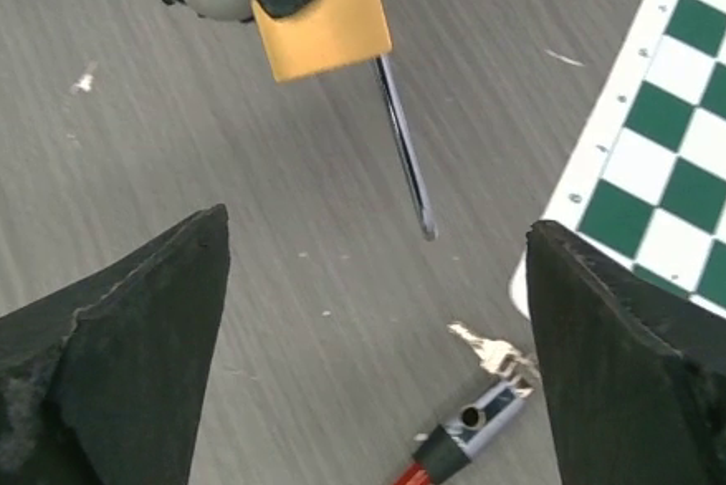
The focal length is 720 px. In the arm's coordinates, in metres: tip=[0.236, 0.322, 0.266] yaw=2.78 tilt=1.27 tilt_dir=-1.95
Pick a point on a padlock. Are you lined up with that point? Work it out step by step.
Padlock: at (323, 14)
Going straight down, the gripper lands at: (347, 358)
Gap right in the image ≈ -0.011 m
Gap up in the image ≈ 0.049 m
Image right, in the arm's axes = (cos(yaw), sin(yaw)) = (cos(2.78), sin(2.78)) = (-0.935, 0.354)
Image up, in the arm's axes = (-sin(yaw), cos(yaw)) = (-0.354, -0.935)
Move = gap right · image right + gap up · image up = -0.011 · (-0.935, 0.354) + 0.049 · (-0.354, -0.935) = (-0.007, -0.050) m
New position = tip + move = (0.236, 0.322) + (-0.007, -0.050) = (0.229, 0.272) m
Distance to move = √((-0.007)² + (-0.050)²) = 0.050 m
Lined up (within 0.02 m)? 0.050 ≥ 0.02, so no
